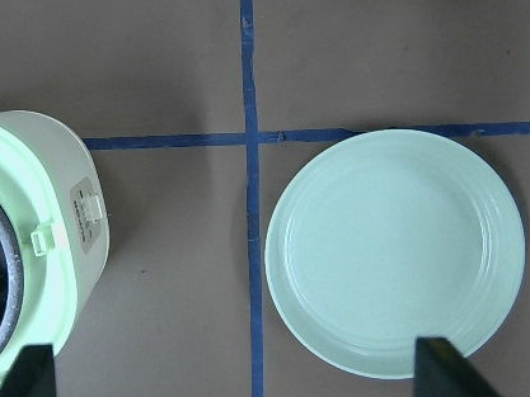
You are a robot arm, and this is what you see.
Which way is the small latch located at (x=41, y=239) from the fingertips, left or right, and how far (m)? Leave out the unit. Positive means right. -0.092
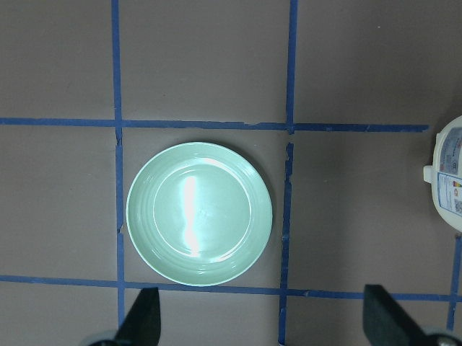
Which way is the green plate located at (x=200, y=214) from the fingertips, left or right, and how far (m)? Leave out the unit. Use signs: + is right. -0.060
